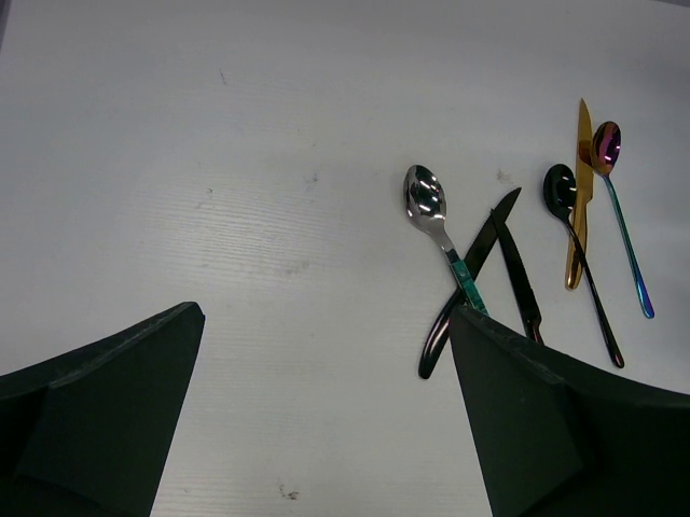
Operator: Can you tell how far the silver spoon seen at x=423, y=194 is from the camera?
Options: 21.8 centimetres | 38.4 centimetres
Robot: 38.4 centimetres
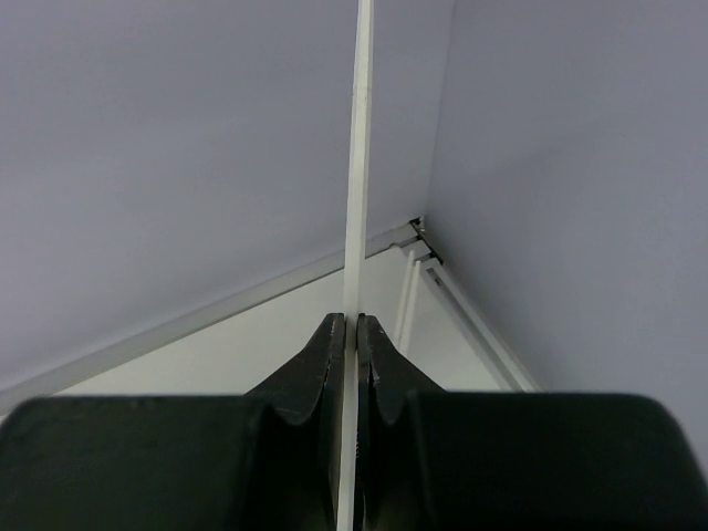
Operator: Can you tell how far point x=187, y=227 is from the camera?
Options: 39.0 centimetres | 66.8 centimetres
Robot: 39.0 centimetres
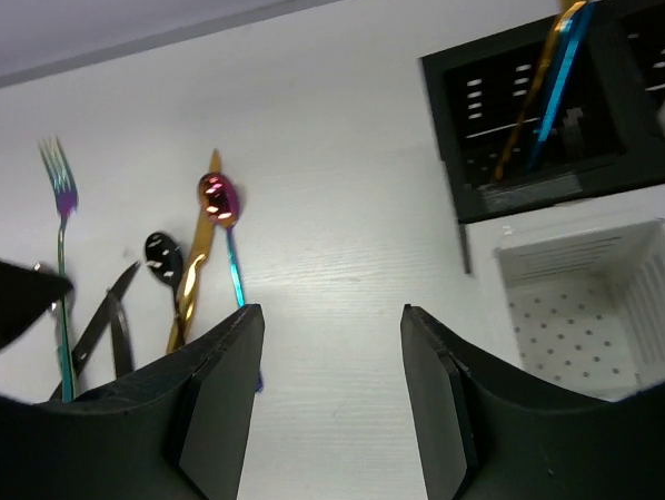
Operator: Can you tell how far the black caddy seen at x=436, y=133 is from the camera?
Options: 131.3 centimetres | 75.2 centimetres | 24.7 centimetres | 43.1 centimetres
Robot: 24.7 centimetres
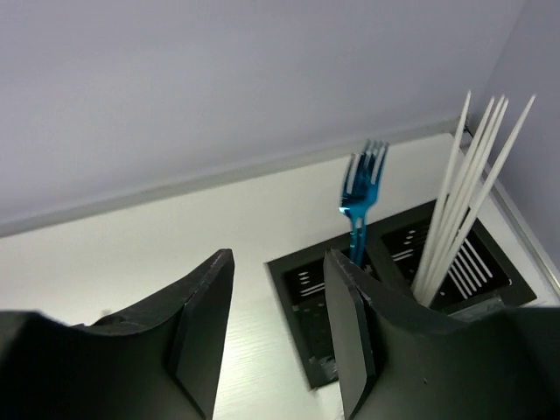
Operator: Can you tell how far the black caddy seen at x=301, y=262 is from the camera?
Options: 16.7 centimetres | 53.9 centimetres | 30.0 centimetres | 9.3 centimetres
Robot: 30.0 centimetres
